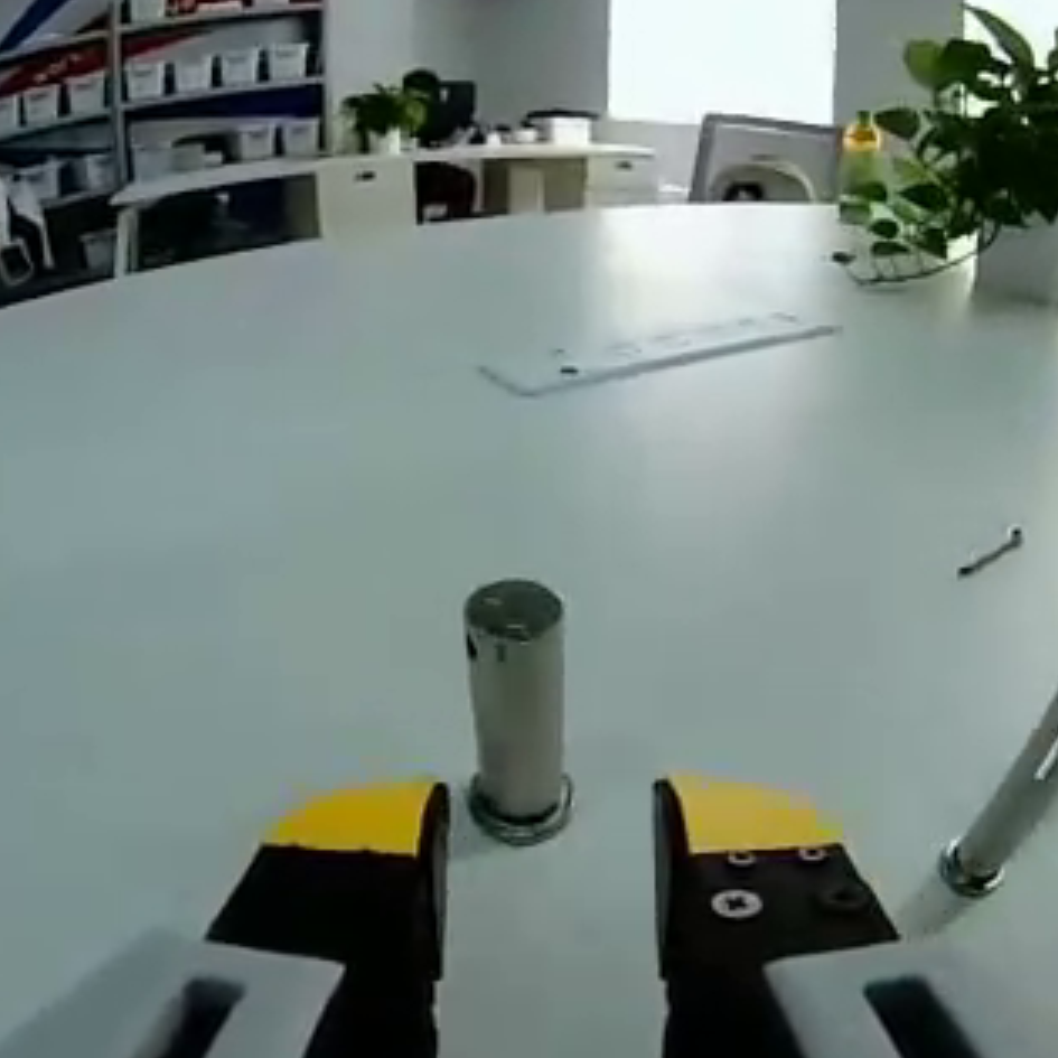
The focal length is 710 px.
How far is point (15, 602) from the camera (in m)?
0.220
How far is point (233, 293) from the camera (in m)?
0.622
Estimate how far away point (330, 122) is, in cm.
448.1
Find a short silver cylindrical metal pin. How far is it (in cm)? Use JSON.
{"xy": [518, 797], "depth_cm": 15.1}
